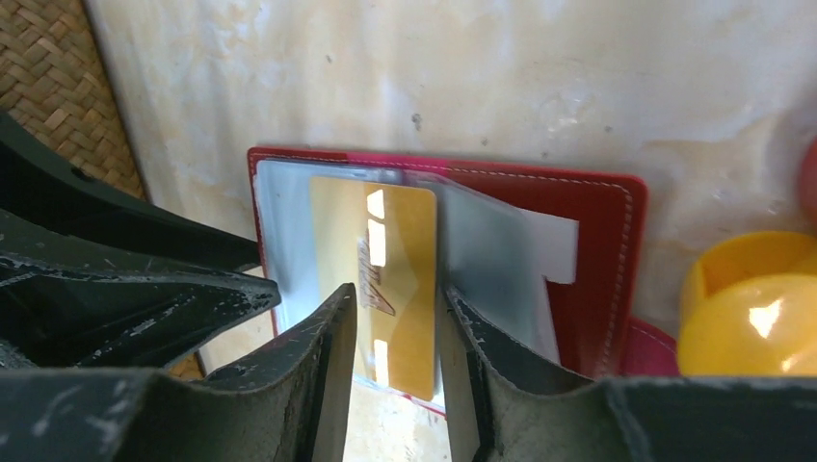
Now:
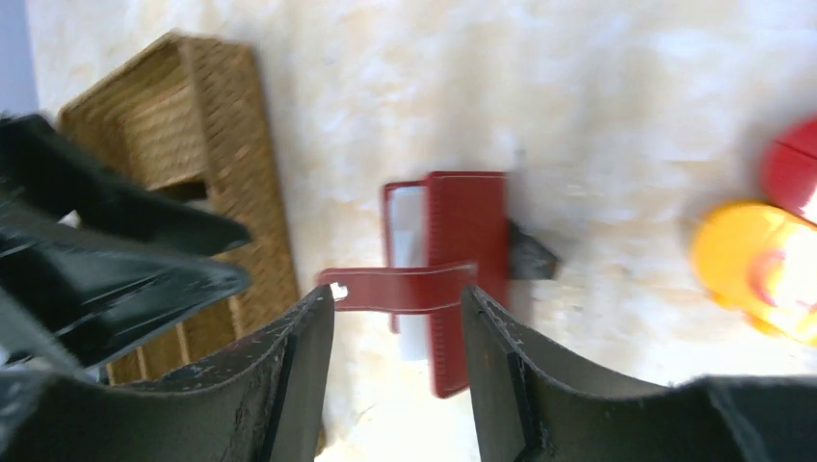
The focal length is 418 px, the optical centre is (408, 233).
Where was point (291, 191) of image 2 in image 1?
[150, 166]
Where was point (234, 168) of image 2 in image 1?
[52, 138]
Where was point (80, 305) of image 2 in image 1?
moved
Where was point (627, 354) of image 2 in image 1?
hidden
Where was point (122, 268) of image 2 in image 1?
moved
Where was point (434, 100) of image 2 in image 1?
[295, 33]
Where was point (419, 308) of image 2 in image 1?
hidden
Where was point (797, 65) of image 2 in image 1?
out of view
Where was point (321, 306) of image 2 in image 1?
on the gripper
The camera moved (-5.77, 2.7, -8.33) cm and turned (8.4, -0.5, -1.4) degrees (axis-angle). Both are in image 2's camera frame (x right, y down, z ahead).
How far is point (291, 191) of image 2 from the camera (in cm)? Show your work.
Match in image 1: (150, 166)
Lens distortion: small
Without the rotation = (150, 166) rotated by (-8.4, 0.5, 1.4) degrees = (159, 222)
Parallax in x = 159 - 291 = -132 px
Pixels from centre = 159 - 408 = -249 px
Depth = (focal length * move right - pixels from centre * move ahead) / parallax = (418 * (-5.77) - (-249) * (-8.33)) / (-132) = (-2411.86 - 2074.17) / (-132) = -4486.03 / (-132) = 34.0 cm
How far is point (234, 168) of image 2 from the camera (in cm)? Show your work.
Match in image 1: (52, 138)
Lens distortion: small
Without the rotation = (52, 138) rotated by (-8.4, 0.5, 1.4) degrees = (68, 193)
Parallax in x = 68 - 234 = -166 px
Pixels from centre = 68 - 408 = -340 px
Depth = (focal length * move right - pixels from centre * move ahead) / parallax = (418 * (-5.77) - (-340) * (-8.33)) / (-166) = (-2411.86 - 2832.2) / (-166) = -5244.06 / (-166) = 31.6 cm
